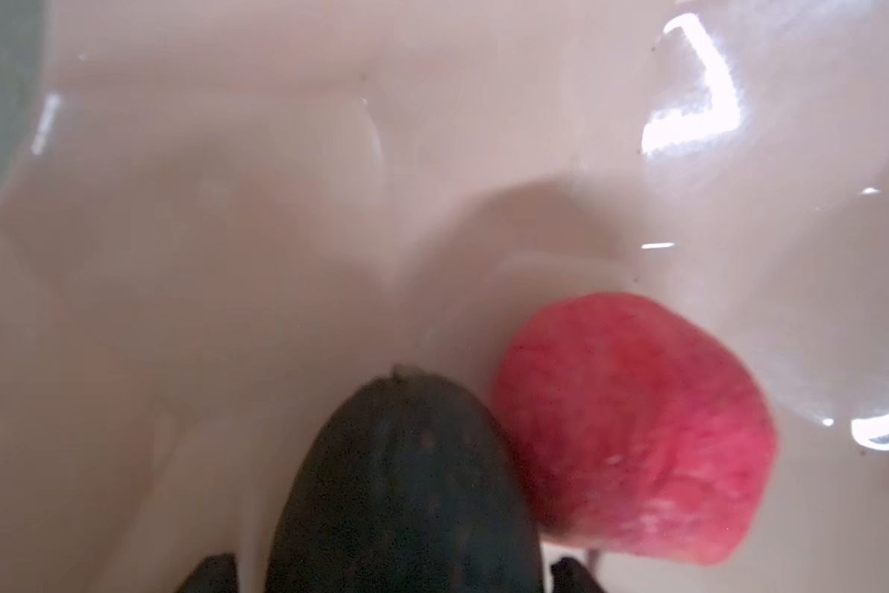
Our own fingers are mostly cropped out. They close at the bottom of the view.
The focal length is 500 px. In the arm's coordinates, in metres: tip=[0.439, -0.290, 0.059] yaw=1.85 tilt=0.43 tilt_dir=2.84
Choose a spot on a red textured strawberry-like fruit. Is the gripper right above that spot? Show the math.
Red textured strawberry-like fruit: at (632, 433)
Going straight down, the gripper lands at: (386, 591)
Error right in the image ~ 0.041 m
Error up in the image ~ 0.030 m
Image right, in the arm's axes = (cos(yaw), sin(yaw)) = (cos(1.85), sin(1.85)) = (-0.276, 0.961)
Image up, in the arm's axes = (-sin(yaw), cos(yaw)) = (-0.961, -0.276)
Move = error right * image right + error up * image up = 0.041 * (-0.276, 0.961) + 0.030 * (-0.961, -0.276) = (-0.040, 0.031) m
Goal = tip + move = (0.439, -0.290) + (-0.040, 0.031) = (0.399, -0.259) m
Length of the move = sqrt((-0.040)**2 + 0.031**2) = 0.051 m
Lined up (within 0.02 m)? 0.051 >= 0.02, so no
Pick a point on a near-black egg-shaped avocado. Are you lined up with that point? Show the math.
Near-black egg-shaped avocado: at (400, 568)
Going straight down, the gripper lands at: (386, 591)
Error right in the image ~ -0.002 m
Error up in the image ~ 0.016 m
Image right, in the arm's axes = (cos(yaw), sin(yaw)) = (cos(1.85), sin(1.85)) = (-0.276, 0.961)
Image up, in the arm's axes = (-sin(yaw), cos(yaw)) = (-0.961, -0.276)
Move = error right * image right + error up * image up = -0.002 * (-0.276, 0.961) + 0.016 * (-0.961, -0.276) = (-0.015, -0.006) m
Goal = tip + move = (0.439, -0.290) + (-0.015, -0.006) = (0.424, -0.296) m
Length of the move = sqrt((-0.015)**2 + (-0.006)**2) = 0.016 m
Lined up (within 0.02 m)? 0.016 < 0.02, so yes
